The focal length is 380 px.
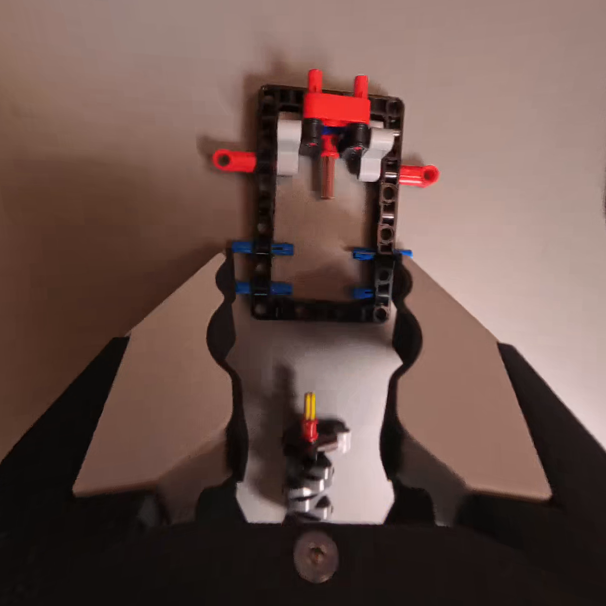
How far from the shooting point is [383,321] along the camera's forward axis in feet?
0.499

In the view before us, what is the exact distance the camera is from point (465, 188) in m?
0.155

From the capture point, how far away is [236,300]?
16.0 cm

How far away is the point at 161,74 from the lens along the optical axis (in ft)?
0.486

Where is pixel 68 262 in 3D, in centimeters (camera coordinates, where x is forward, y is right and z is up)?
(15.6, -9.5, 1.7)

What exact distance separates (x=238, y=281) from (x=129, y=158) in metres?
0.065

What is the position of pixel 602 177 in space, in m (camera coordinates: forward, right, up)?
(0.155, 0.128, 0.054)

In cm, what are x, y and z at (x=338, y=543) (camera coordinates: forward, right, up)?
(5.2, 0.5, -3.2)

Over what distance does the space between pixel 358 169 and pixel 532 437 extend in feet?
0.372

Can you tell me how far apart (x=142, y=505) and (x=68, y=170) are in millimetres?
141

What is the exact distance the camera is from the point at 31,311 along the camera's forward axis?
0.159 metres

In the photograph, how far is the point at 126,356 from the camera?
89 millimetres

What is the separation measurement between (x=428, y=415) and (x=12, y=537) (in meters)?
0.069

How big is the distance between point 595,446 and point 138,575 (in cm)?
7.5

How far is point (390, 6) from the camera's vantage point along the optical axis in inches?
5.74

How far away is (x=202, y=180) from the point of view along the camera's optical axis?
153mm

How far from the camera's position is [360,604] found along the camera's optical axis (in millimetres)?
46
